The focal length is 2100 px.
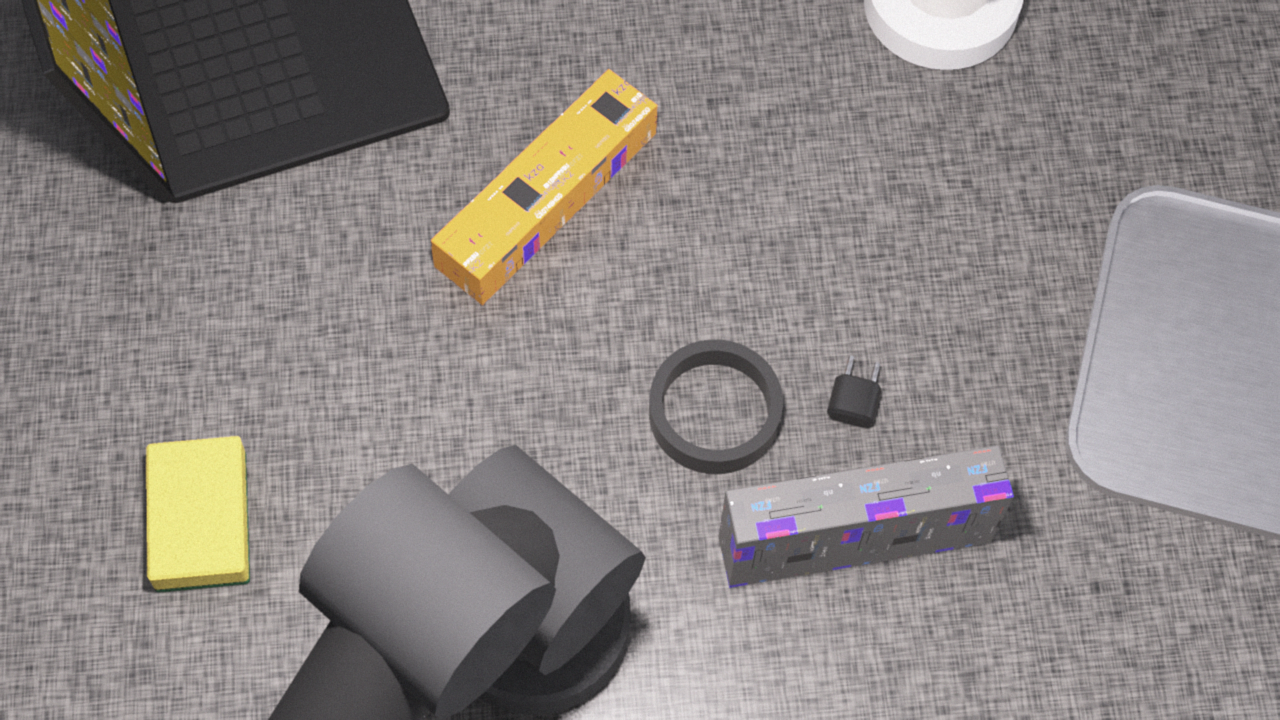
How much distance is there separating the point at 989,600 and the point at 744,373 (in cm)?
23.6

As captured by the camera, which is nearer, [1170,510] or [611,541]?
[611,541]

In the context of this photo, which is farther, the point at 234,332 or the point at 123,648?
the point at 234,332

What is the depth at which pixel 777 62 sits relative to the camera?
5.315 feet

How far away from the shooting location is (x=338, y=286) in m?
1.530

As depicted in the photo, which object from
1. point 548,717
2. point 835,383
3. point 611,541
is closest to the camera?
point 611,541

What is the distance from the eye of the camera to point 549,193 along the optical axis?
4.981 ft

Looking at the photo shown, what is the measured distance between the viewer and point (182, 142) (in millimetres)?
1564

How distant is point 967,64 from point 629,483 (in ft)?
1.412

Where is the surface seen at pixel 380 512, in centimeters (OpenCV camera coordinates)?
(-14.1, 8.3, 114.6)

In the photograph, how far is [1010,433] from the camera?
1492 millimetres

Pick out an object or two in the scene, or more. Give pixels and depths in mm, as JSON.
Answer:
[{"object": "sponge", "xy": [197, 514], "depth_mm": 1422}, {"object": "plug", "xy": [854, 397], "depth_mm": 1481}]

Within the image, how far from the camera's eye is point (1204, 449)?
148.6cm

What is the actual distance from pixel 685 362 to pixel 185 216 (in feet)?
1.272

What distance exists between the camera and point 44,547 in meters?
1.441

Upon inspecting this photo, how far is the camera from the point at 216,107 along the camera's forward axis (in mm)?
1579

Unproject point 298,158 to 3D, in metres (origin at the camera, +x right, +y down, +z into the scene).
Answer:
(-0.254, -0.150, 1.563)

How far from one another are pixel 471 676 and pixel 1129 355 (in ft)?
1.967
